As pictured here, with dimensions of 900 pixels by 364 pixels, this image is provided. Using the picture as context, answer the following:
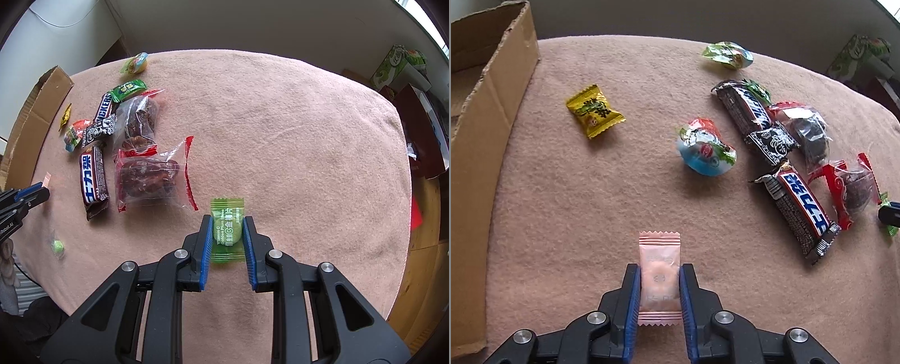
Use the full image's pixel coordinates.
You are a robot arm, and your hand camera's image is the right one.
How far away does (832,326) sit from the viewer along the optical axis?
134 millimetres

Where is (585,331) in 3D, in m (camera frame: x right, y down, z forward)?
(-0.029, 0.048, 0.064)

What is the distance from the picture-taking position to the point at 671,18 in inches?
22.88

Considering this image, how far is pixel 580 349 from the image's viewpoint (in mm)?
56

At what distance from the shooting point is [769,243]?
0.15 m

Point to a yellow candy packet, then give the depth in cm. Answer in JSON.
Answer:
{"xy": [595, 111], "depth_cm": 15.9}

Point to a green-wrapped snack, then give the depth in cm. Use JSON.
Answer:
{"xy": [728, 55], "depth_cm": 21.2}

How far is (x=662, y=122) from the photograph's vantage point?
0.18m

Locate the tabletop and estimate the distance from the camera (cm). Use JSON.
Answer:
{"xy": [569, 190], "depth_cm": 14.1}

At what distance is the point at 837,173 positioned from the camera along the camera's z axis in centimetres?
17.0

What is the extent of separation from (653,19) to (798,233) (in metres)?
0.67

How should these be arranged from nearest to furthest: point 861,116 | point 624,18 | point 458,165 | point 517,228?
point 458,165, point 517,228, point 861,116, point 624,18

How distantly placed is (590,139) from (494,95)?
0.237 feet

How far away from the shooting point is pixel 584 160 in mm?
152

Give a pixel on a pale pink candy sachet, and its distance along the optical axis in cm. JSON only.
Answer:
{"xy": [659, 278], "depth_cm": 11.3}

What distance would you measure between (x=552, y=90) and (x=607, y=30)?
1.830ft

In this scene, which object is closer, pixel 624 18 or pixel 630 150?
pixel 630 150

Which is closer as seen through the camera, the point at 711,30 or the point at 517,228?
the point at 517,228

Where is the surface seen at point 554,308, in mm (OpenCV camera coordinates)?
(-66, 68, 108)

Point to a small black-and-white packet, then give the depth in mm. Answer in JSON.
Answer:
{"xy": [774, 141], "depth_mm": 165}

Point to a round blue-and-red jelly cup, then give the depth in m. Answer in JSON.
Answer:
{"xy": [705, 151], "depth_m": 0.153}

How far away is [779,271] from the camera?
14.7 centimetres

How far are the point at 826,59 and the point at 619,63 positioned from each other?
0.90 meters
